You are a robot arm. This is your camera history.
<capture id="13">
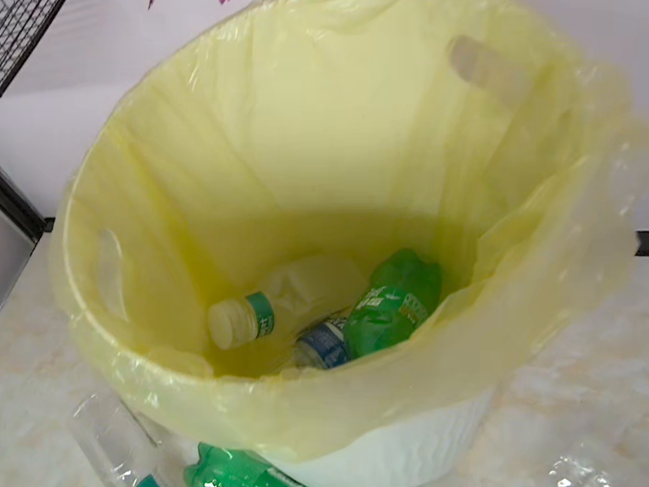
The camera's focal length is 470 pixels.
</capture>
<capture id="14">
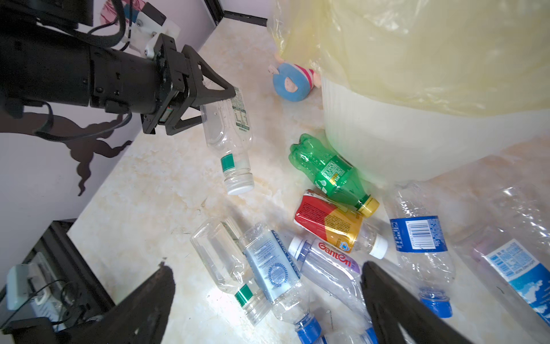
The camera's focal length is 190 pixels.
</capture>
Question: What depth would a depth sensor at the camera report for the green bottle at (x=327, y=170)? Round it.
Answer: About 12 inches

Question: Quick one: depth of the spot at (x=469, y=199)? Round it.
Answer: About 12 inches

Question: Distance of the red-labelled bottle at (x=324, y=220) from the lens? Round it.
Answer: About 11 inches

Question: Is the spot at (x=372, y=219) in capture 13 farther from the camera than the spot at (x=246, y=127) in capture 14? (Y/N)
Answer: Y

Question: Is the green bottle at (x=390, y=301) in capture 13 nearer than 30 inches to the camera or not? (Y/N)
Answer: Y

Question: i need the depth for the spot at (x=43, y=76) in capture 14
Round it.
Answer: About 6 inches

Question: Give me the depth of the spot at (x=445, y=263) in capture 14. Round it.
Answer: About 9 inches

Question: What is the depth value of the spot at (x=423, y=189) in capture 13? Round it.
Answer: About 16 inches

